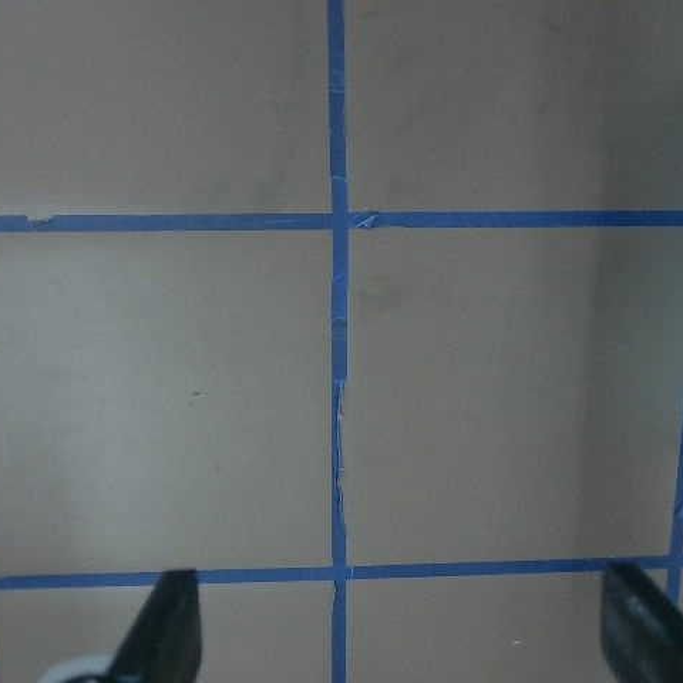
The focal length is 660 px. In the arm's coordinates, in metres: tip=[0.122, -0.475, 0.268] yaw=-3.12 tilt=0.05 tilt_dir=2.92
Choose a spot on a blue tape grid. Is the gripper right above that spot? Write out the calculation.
Blue tape grid: pixel (342, 219)
Spot straight below the gripper: (346, 379)
Error right in the picture ≈ -0.001 m
Error up in the picture ≈ 0.102 m
Picture right, in the arm's axes = (cos(yaw), sin(yaw)) = (cos(-3.12), sin(-3.12)) = (-1.000, -0.022)
Picture up, in the arm's axes = (-sin(yaw), cos(yaw)) = (0.022, -1.000)
Move = error right · picture right + error up · picture up = -0.001 · (-1.000, -0.022) + 0.102 · (0.022, -1.000) = (0.003, -0.102) m
Target = tip + move = (0.122, -0.475) + (0.003, -0.102) = (0.125, -0.577) m
Distance to move = √(0.003² + (-0.102)²) = 0.102 m
Lined up (within 0.02 m)? 0.102 ≥ 0.02, so no
